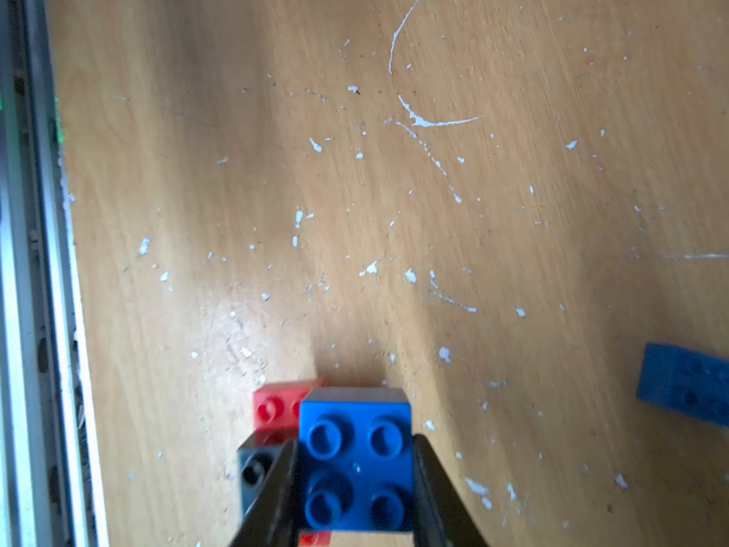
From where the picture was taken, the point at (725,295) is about 20.2 centimeters away.
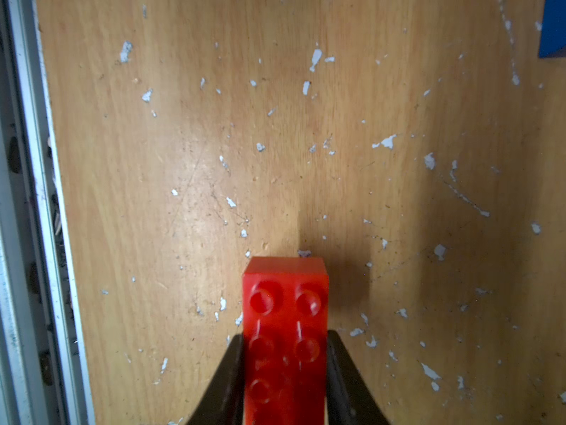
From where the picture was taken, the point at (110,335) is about 15.9 centimeters away.
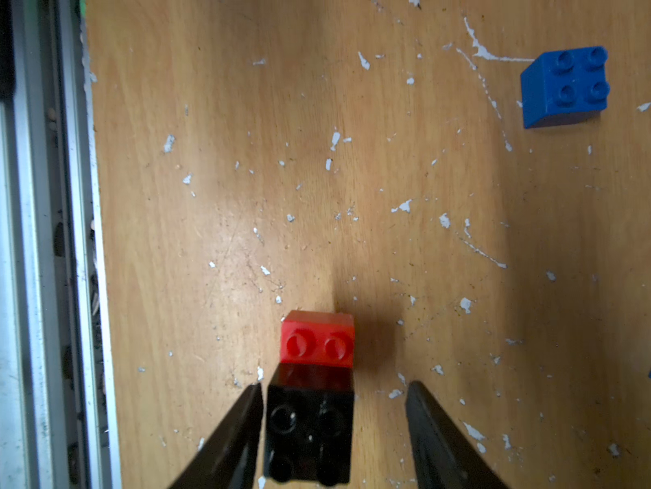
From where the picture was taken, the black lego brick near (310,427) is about 9.0 centimeters away.
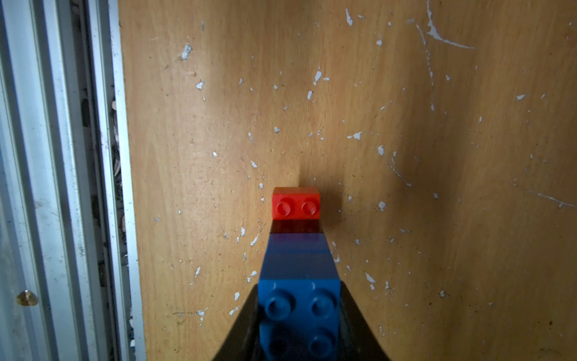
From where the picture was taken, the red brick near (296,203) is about 12.1 centimeters away.
